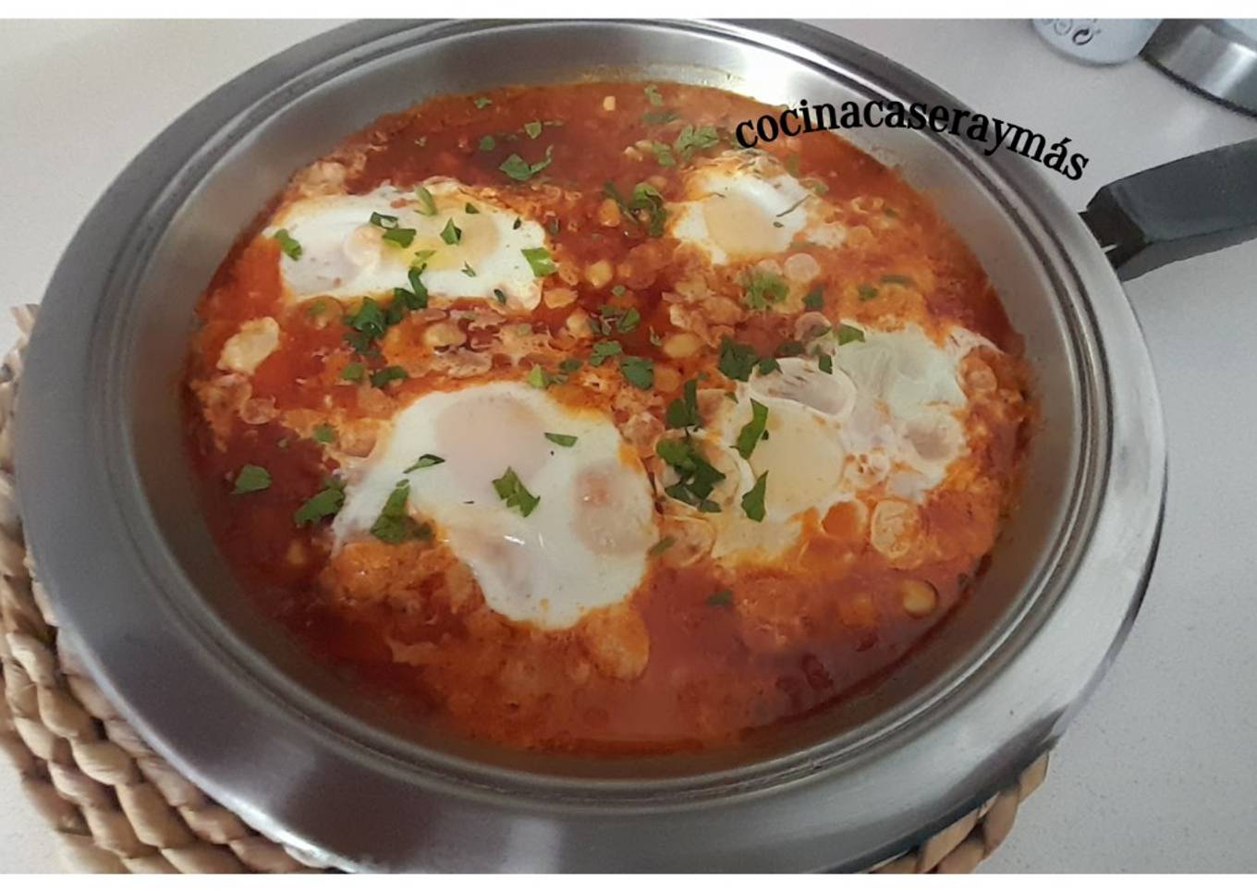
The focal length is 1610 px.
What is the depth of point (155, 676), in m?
0.376
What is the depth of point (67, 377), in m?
0.415
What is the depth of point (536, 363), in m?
0.463
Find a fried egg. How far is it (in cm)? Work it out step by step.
Position in the image: (496, 533)
Edges: (384, 440), (645, 553)
Apparent span = sqrt((645 - 384)^2 + (553 - 440)^2) = 284 px
True span ≈ 7.8 cm
Distance from the camera = focal length * true span / apparent span = 1610 * 7.8 / 284 = 44.2 cm
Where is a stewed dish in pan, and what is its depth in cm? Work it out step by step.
Position in the image: (606, 416)
Edges: (185, 391), (1027, 441)
Apparent span = sqrt((1027 - 185)^2 + (441 - 391)^2) = 843 px
True span ≈ 23.8 cm
Distance from the camera = focal length * true span / apparent span = 1610 * 23.8 / 843 = 45.5 cm
